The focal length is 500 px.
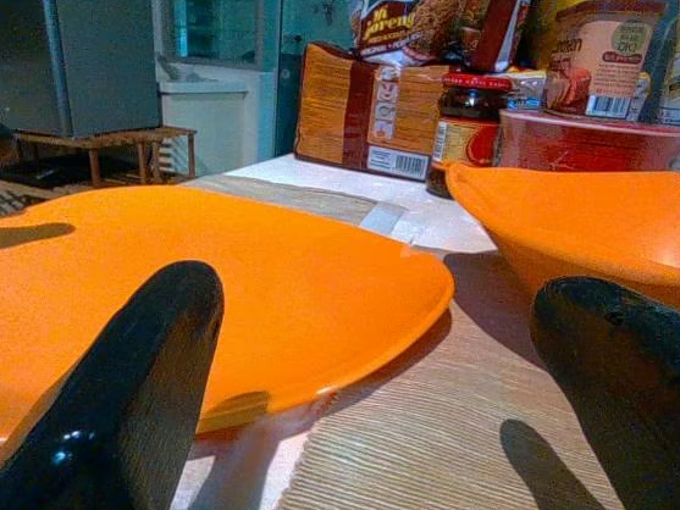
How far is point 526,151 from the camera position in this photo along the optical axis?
346 millimetres

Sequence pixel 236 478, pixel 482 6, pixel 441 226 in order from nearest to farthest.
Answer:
pixel 236 478 < pixel 441 226 < pixel 482 6

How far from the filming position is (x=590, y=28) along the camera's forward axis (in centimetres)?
34.6

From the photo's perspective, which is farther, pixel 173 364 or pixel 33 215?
pixel 33 215

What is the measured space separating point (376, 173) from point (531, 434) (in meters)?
0.40

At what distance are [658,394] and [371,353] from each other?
0.345 feet

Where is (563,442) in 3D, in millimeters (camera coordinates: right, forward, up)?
(67, 146, -56)

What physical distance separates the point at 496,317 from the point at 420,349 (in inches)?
2.03

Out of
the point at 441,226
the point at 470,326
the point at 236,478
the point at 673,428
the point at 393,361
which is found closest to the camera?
the point at 673,428

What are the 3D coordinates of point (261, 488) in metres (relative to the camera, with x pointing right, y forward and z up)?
(-0.020, 0.124, -0.059)

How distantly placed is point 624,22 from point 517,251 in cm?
26.6

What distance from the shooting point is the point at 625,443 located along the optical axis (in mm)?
76

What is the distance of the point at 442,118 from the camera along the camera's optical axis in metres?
0.45

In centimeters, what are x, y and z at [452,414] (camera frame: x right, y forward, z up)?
(3.6, 15.6, -5.1)

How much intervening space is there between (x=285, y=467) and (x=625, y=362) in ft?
0.29

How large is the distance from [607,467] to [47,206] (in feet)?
0.93

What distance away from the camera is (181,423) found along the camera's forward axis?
0.258ft

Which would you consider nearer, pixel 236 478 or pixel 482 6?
pixel 236 478

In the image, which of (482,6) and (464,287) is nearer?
(464,287)

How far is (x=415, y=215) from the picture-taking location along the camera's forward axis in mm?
393

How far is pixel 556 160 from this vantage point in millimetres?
330

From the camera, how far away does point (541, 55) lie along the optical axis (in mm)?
478

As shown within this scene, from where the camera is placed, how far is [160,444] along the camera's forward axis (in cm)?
7.0
